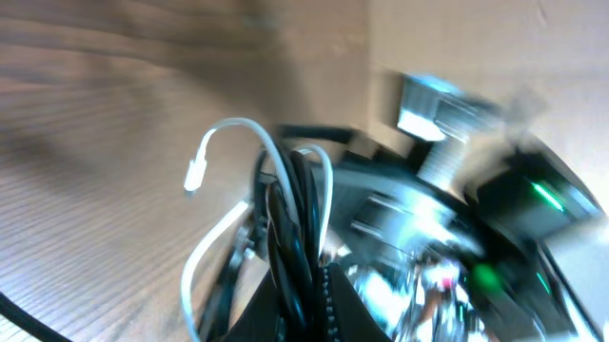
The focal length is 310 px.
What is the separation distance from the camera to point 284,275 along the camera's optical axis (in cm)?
7.8

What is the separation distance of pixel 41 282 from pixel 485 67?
84.5 cm

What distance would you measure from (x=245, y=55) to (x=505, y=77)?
64.4cm

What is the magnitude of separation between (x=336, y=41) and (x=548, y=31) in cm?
45.9

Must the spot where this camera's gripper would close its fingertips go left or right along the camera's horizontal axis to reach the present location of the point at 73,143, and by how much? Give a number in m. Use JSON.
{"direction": "left", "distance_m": 0.151}

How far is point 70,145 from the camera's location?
19.7 cm

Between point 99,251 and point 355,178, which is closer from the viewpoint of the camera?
point 355,178

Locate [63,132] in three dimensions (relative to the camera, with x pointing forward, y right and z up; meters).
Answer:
(0.193, -0.153, 0.025)

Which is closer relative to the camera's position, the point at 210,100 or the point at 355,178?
the point at 355,178

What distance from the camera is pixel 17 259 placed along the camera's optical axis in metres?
0.179

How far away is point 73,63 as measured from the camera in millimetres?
194

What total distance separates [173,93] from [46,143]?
10.4cm

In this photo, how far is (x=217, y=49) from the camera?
0.308 meters

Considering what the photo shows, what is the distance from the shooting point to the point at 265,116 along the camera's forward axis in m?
0.400

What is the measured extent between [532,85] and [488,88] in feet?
0.286

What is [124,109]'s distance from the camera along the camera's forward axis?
0.228 m

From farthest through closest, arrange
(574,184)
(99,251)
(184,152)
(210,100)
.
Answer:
(210,100)
(184,152)
(99,251)
(574,184)

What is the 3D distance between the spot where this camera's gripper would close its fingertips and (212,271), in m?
0.275

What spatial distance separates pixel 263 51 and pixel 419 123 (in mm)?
247

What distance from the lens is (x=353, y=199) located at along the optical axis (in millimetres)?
187

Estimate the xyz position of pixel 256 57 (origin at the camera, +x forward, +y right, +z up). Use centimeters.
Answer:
(36.9, -6.0, 13.6)

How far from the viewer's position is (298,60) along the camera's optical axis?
46.5cm

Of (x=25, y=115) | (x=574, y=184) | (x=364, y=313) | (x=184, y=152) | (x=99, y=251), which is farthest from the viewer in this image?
(x=184, y=152)

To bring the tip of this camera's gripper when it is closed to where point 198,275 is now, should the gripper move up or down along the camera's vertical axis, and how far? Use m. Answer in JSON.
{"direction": "down", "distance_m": 0.074}

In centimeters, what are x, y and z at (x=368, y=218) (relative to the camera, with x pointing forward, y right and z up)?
(19.2, 3.8, -2.9)

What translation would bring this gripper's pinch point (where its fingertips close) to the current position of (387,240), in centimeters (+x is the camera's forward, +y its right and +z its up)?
(10.1, 5.2, -1.0)

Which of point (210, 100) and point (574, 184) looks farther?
point (210, 100)
